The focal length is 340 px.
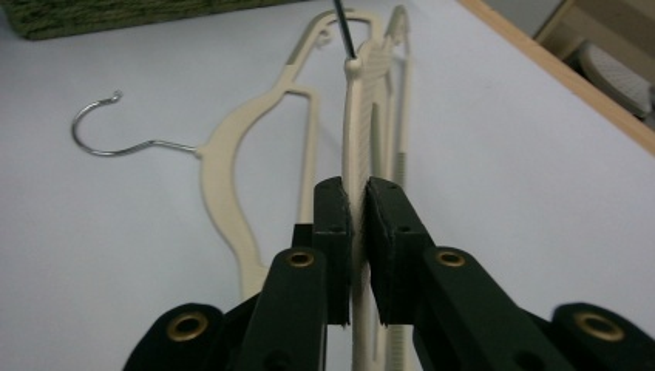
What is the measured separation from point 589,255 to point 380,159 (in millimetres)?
162

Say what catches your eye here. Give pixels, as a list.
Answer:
- top hanger [356,122]

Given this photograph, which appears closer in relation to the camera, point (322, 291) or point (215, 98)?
point (322, 291)

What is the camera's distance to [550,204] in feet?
0.838

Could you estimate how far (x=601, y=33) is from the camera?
1115 mm

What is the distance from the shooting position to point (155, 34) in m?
0.266

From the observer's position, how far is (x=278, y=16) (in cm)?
31.6

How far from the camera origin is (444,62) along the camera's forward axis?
1.092 ft

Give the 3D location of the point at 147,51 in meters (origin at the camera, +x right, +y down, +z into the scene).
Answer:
(-0.137, -0.102, 0.254)

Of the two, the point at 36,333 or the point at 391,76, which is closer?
the point at 36,333

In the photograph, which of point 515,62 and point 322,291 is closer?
point 322,291

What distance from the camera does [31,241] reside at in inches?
6.48

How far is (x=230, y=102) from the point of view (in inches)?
9.59

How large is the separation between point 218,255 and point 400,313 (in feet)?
0.419

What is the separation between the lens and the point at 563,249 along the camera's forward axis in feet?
0.766

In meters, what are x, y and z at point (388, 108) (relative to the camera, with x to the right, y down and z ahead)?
(0.050, -0.062, 0.275)

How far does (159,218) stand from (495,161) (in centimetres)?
24.6

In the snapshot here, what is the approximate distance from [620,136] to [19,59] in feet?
1.655
